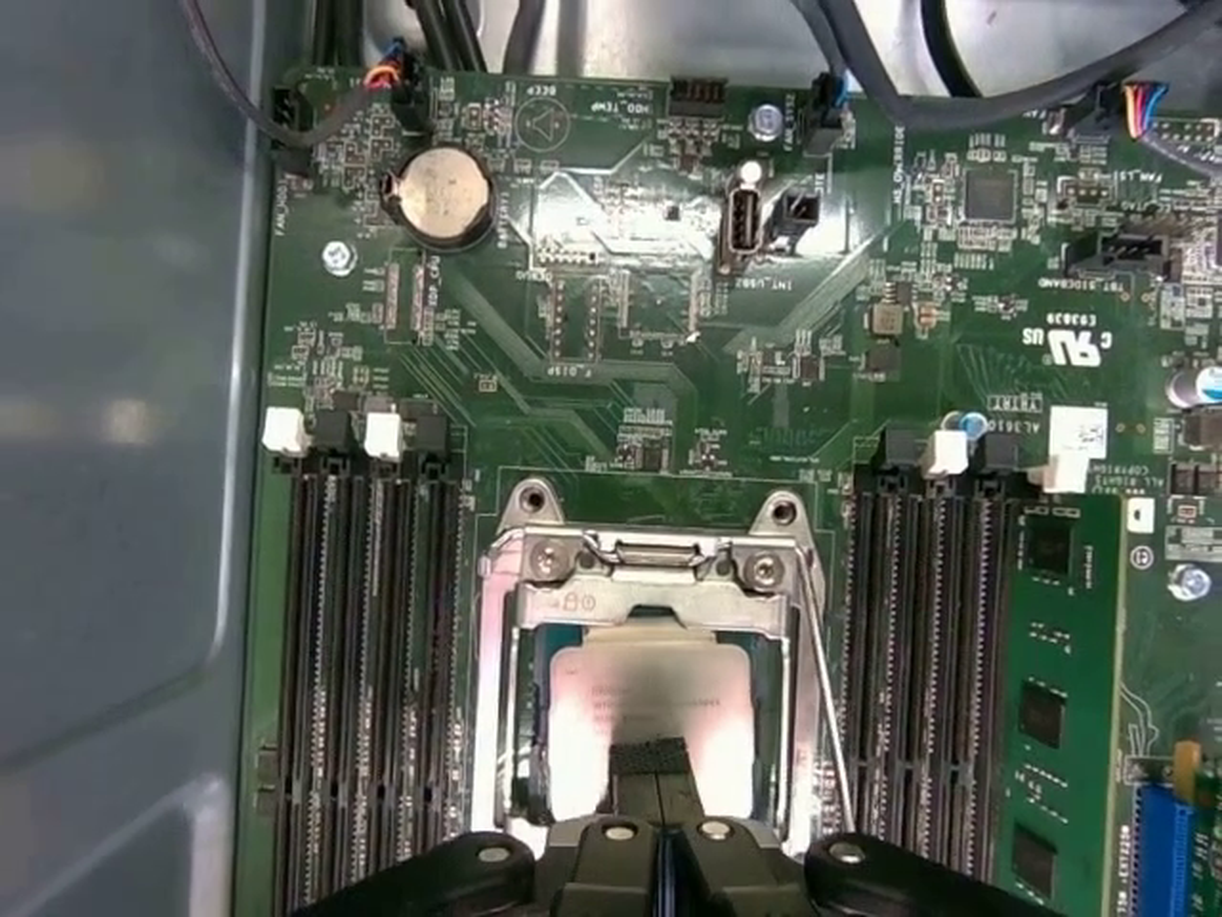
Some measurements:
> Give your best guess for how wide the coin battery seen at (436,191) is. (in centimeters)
2.3 centimeters
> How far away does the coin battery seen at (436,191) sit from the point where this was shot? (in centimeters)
16.5 centimeters
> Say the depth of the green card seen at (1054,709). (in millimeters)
148 millimeters
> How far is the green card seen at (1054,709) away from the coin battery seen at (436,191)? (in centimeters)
16.7 centimeters
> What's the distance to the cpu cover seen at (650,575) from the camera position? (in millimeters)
163 millimeters
